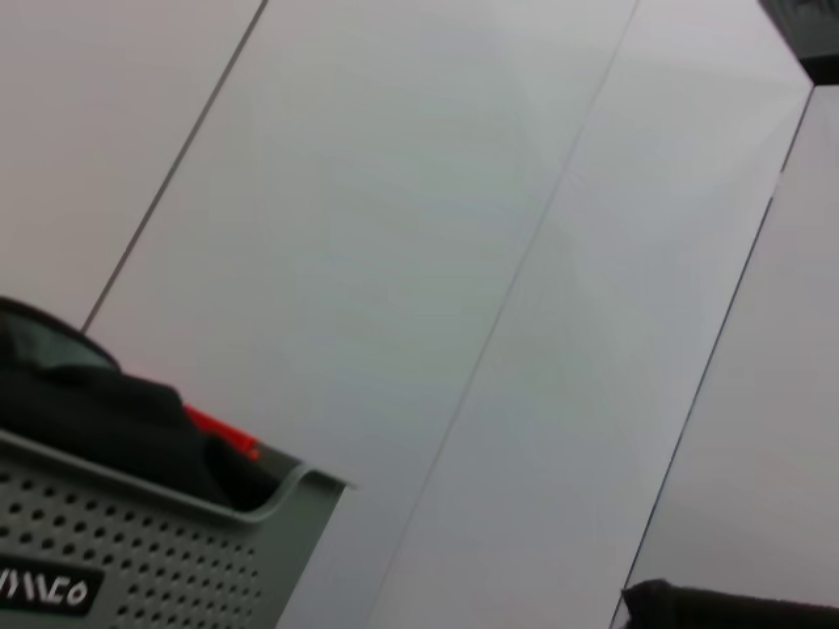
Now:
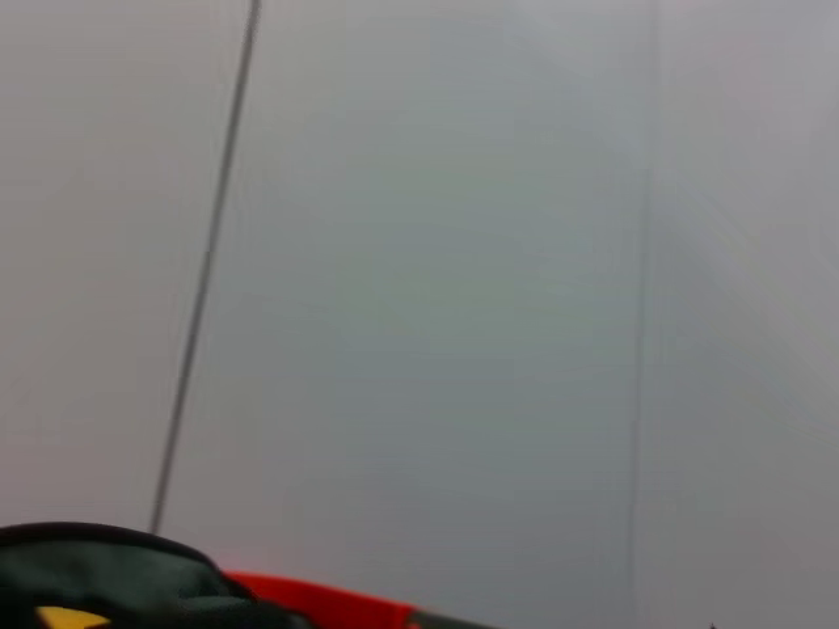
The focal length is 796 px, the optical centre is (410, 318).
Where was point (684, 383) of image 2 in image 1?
[512, 352]
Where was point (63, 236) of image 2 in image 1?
[78, 91]
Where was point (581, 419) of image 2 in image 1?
[424, 354]
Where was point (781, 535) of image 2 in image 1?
[544, 485]
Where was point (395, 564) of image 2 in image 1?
[250, 412]
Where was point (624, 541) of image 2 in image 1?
[425, 451]
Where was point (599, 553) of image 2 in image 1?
[403, 454]
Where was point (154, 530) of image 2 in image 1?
[82, 329]
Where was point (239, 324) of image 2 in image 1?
[189, 199]
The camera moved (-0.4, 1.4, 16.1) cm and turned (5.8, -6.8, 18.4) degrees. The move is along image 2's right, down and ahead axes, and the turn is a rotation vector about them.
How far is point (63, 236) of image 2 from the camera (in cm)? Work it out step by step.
Match in image 1: (78, 91)
Lens distortion: small
Corrected for the turn = (78, 91) rotated by (-5.8, 6.8, -18.4) degrees = (149, 277)
Parallax in x = 149 - 63 = 86 px
Pixels from centre = 149 - 410 = -261 px
Depth = (focal length * move right - pixels from centre * move ahead) / parallax = (796 * (-0.4) - (-261) * 16.1) / 86 = (-318.4 - (-4202.1)) / 86 = 3883.7 / 86 = 45.2 cm
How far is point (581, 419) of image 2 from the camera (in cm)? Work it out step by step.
Match in image 1: (424, 354)
Lens distortion: small
Corrected for the turn = (424, 354) rotated by (-5.8, 6.8, -18.4) degrees = (542, 413)
Parallax in x = 542 - 581 = -39 px
Pixels from centre = 542 - 410 = 132 px
Depth = (focal length * move right - pixels from centre * move ahead) / parallax = (796 * (-0.4) - 132 * 16.1) / (-39) = (-318.4 - 2125.2) / (-39) = -2443.6 / (-39) = 62.7 cm
